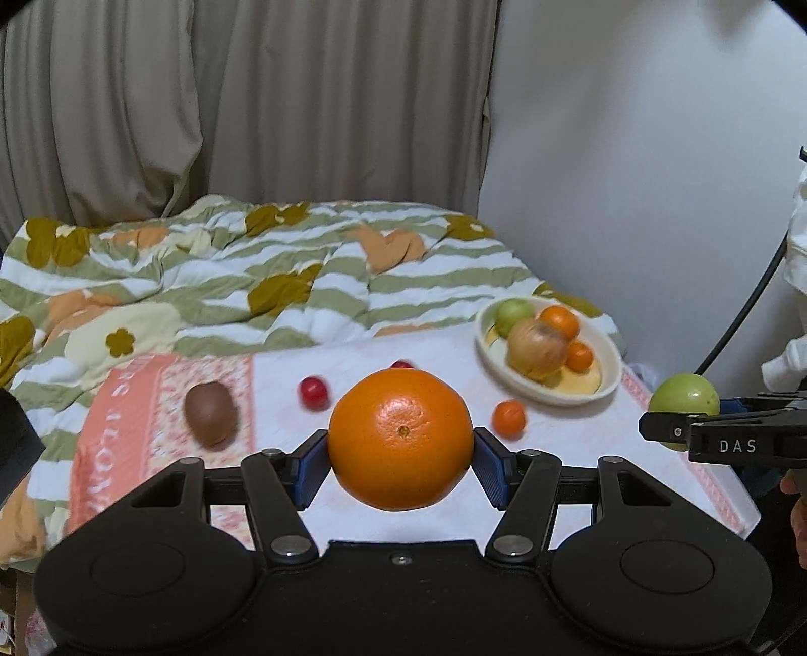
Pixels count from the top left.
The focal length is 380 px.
* **closest to lens, the large apple at [685, 392] or the tiny orange at [561, 315]:** large apple
* **distance from camera to the cream plate (centimeters):** 37.6
* **required jaw opening for the large orange at [402, 431] (centimeters):** 5.2
* **nearer to lens (the small green fruit at [511, 311] / the large orange at [402, 431]):** large orange
* **Euclidean the large orange at [402, 431]–the small green fruit at [511, 311] (centimeters):** 37.1
* **line length the large apple at [685, 392] to the cream plate at [544, 395] (centimeters):** 19.1
